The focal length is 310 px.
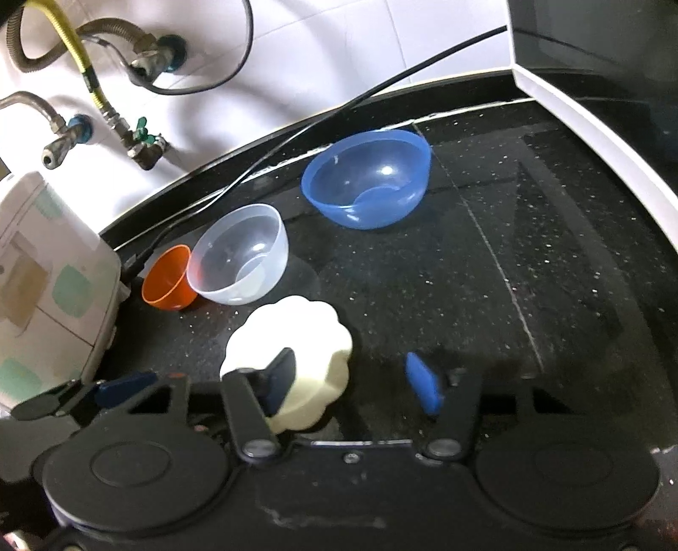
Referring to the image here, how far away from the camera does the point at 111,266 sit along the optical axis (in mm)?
291

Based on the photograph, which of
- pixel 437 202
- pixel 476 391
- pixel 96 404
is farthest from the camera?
pixel 437 202

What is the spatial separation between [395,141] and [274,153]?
0.126m

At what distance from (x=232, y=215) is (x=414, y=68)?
0.221m

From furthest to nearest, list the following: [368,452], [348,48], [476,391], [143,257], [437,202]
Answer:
[143,257] > [348,48] > [437,202] > [476,391] > [368,452]

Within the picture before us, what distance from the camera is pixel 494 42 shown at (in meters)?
0.266

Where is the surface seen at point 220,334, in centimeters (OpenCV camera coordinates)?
(-10.4, 4.4, 23.4)

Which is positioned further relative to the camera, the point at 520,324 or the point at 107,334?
the point at 107,334

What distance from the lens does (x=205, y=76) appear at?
0.900ft

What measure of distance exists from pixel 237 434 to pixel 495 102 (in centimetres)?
41.6

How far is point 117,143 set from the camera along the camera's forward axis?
308mm

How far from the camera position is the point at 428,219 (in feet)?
0.781

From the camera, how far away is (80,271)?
236mm

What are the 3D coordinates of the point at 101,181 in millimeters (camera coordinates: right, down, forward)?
(-372, -145, 343)

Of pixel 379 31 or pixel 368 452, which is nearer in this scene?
pixel 368 452

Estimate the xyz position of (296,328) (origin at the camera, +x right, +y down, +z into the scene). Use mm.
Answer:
(-37, 34, 209)

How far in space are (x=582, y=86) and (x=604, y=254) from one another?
0.137 metres

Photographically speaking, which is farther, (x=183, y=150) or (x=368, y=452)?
(x=183, y=150)

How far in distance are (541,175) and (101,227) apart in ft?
2.039

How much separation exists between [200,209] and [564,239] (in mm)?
378

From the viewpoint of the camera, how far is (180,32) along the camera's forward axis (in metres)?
0.223

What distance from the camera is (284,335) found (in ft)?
0.684

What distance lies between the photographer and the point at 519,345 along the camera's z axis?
0.160m
